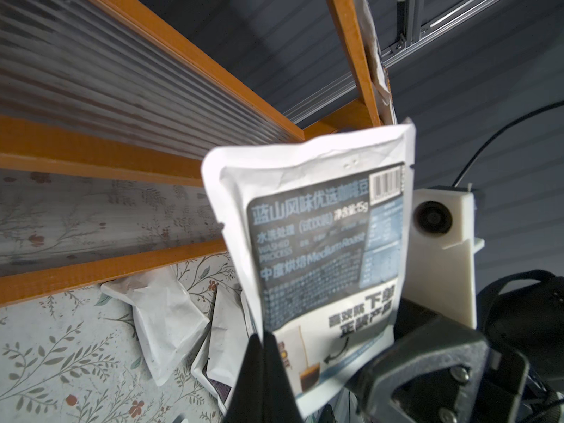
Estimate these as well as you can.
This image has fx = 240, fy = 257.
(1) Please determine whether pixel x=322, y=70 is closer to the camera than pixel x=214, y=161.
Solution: no
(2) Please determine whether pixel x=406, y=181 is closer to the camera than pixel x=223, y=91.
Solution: yes
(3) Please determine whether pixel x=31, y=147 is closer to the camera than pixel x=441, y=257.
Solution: yes
